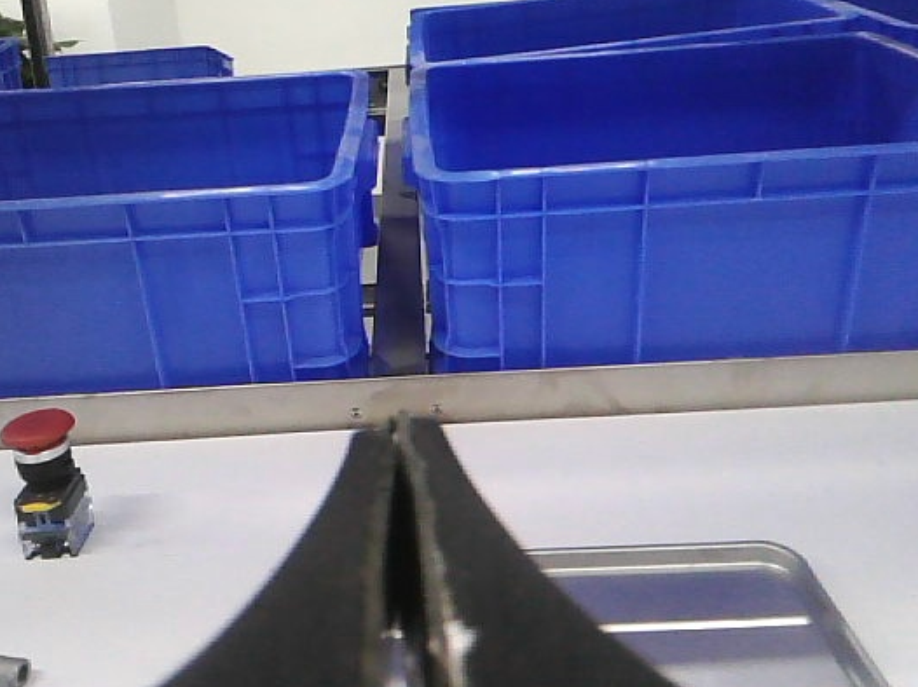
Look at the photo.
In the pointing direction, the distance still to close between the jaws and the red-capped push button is 0.305 m.
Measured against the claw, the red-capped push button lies left.
